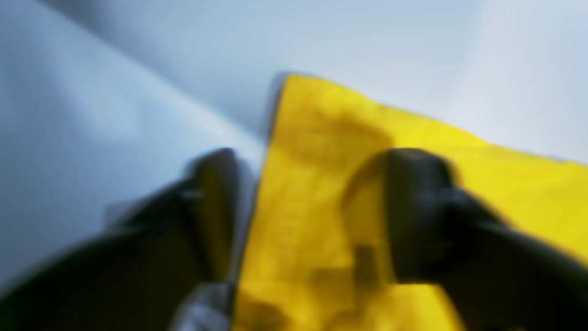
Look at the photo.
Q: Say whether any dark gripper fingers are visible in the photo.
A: Yes, two dark gripper fingers are visible.
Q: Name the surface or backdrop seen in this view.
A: A smooth, pale blue-grey surface
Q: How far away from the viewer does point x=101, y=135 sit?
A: About 12.6 cm from the camera.
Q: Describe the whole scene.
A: A bright yellow, fabric-like item lies against a pale blue-grey background. Two dark, blurred gripper fingers reach in from the lower left and lower right, with the yellow material between and behind them. The whole image is quite blurry.
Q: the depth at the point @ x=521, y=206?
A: It's 12.4 cm away.
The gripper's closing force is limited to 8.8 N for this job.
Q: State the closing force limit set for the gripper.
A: The gripper's closing force limit is 8.8 N.
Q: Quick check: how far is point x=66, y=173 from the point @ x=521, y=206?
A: 17.9 cm
